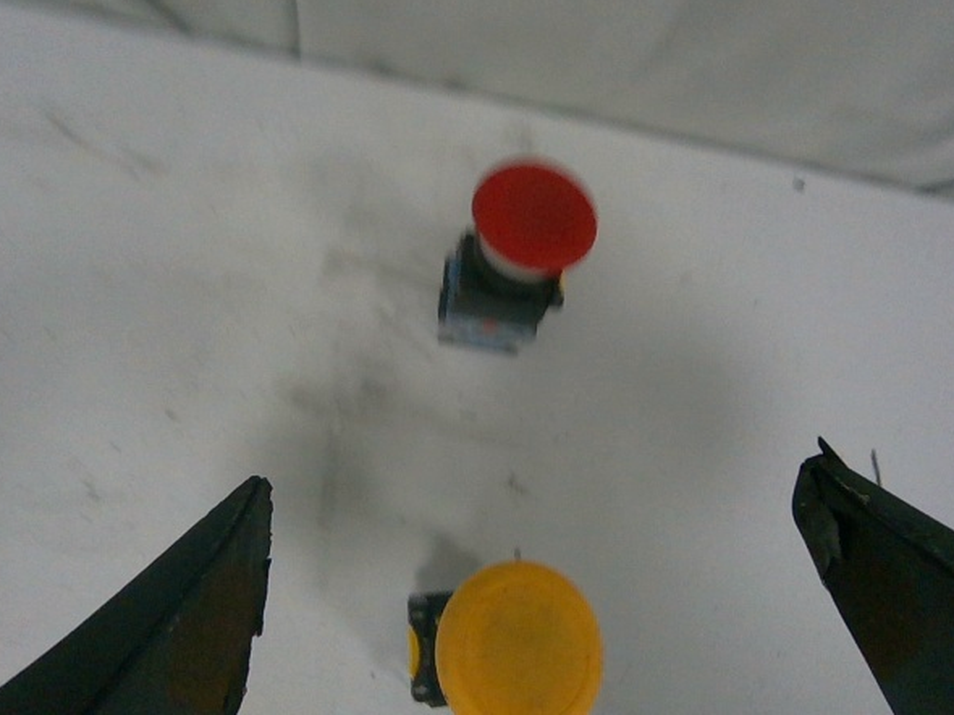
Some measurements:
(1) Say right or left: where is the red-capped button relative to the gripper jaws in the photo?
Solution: right
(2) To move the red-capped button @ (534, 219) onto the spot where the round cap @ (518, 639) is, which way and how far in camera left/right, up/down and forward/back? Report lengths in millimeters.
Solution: 9 left / 99 down / 46 back
